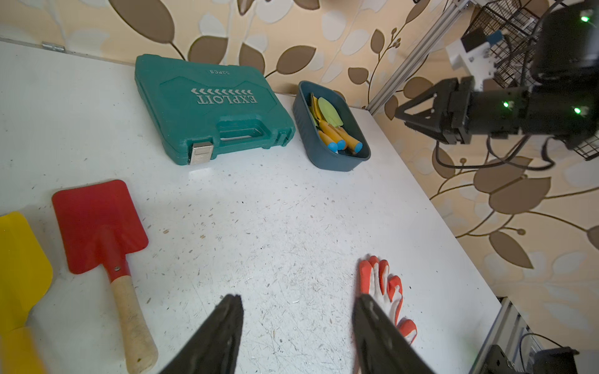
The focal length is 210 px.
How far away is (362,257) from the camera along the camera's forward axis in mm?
418

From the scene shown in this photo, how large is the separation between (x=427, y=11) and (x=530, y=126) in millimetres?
559

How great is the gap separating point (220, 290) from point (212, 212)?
0.350ft

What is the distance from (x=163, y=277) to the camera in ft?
0.82

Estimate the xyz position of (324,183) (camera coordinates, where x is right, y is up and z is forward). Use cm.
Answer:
(6.0, 0.6, 47.9)

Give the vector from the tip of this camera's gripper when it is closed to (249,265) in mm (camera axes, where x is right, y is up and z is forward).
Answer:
(-72, -57, 209)

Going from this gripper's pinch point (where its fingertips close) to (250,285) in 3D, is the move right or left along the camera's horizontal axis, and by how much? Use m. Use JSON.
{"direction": "left", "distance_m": 0.067}

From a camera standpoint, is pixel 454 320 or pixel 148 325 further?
pixel 454 320

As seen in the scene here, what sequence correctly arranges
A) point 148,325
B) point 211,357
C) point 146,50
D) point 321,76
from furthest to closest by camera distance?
point 321,76, point 146,50, point 148,325, point 211,357

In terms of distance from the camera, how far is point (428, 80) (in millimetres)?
720

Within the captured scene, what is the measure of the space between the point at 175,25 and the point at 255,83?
0.18 metres

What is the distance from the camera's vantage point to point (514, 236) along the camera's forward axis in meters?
0.58

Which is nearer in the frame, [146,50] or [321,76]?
[146,50]

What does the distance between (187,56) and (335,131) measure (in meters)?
0.36

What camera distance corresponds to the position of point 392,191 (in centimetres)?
60.1

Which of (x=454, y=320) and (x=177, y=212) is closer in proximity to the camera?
(x=177, y=212)

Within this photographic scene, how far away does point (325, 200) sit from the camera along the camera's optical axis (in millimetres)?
449

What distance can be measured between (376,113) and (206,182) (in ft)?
2.53

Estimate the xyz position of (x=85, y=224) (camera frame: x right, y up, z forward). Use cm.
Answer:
(-23.9, -4.0, 23.4)

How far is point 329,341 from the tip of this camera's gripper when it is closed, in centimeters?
26.6

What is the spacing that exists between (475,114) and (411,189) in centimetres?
40.1

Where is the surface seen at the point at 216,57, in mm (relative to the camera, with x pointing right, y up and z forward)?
(-188, 278, 481)

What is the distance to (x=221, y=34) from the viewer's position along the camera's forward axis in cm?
45.2

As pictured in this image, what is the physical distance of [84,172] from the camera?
0.27 meters

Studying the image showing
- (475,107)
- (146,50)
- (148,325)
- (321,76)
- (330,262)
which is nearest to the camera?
(148,325)

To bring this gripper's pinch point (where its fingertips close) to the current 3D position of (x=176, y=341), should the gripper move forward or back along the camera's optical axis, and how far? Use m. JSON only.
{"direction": "forward", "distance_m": 0.132}

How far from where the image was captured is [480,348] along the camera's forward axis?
44.1cm
